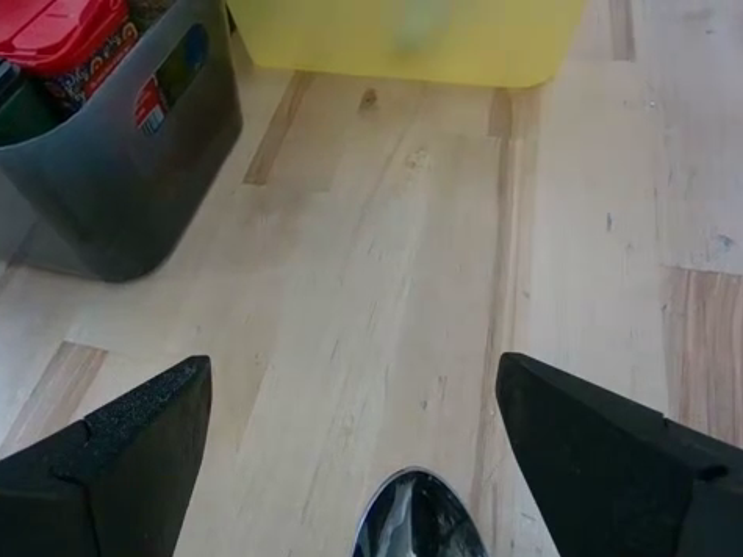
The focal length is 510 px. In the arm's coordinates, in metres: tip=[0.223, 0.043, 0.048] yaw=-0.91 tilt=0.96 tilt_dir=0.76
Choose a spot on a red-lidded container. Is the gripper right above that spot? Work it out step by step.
Red-lidded container: pixel (66, 38)
Going straight down, the gripper lands at: (371, 459)
Error right in the image ≈ -0.090 m
Error up in the image ≈ 0.121 m
Image right, in the arm's axes = (cos(yaw), sin(yaw)) = (cos(-0.91), sin(-0.91)) = (0.614, -0.790)
Image up, in the arm's axes = (-sin(yaw), cos(yaw)) = (0.790, 0.614)
Move = error right × image right + error up × image up = -0.090 × (0.614, -0.790) + 0.121 × (0.790, 0.614) = (0.040, 0.145) m
Goal = tip + move = (0.223, 0.043) + (0.040, 0.145) = (0.263, 0.188) m
Length of the move = √(0.040² + 0.145²) = 0.150 m
Lined up (within 0.02 m)? 0.150 ≥ 0.02, so no
